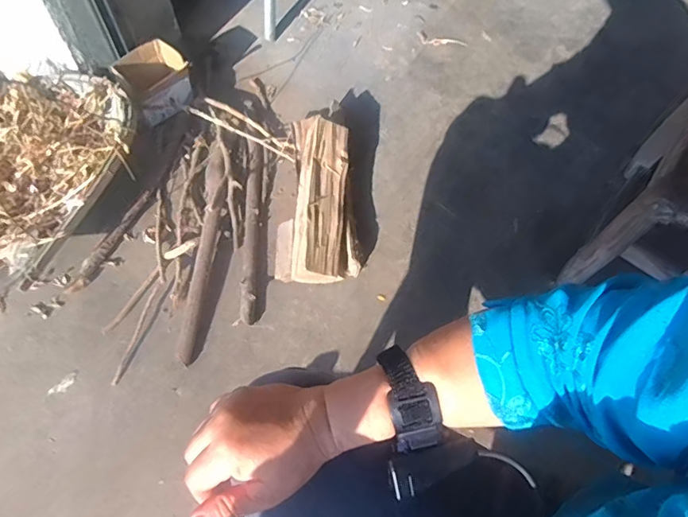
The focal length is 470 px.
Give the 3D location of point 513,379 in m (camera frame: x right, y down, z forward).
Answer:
(0.117, 0.083, 0.321)

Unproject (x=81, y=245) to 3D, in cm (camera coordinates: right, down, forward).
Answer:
(-52.9, -2.6, 93.8)

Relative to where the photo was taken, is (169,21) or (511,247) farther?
(169,21)

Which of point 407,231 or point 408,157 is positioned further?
point 408,157

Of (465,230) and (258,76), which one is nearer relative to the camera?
(465,230)

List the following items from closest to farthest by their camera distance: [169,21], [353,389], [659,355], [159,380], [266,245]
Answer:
1. [659,355]
2. [353,389]
3. [159,380]
4. [266,245]
5. [169,21]

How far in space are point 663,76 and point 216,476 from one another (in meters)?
1.530

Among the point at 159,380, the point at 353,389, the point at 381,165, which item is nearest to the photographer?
the point at 353,389

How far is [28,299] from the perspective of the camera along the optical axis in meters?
0.885

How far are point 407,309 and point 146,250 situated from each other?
0.535 m

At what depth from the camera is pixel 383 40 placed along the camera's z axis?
129.8 centimetres

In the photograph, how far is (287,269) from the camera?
34.44 inches

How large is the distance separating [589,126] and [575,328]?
1.084 m

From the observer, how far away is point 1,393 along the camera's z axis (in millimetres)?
804

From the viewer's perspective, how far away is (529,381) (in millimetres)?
318

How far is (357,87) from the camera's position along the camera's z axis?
1195mm

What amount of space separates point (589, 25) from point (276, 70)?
3.081 feet

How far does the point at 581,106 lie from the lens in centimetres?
121.9

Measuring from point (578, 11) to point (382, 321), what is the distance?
1209 millimetres

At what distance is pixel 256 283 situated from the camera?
887 mm

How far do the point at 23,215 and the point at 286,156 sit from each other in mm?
529

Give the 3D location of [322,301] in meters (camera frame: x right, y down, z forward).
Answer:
(-0.042, 0.083, 0.888)

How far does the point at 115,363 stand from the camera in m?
0.828
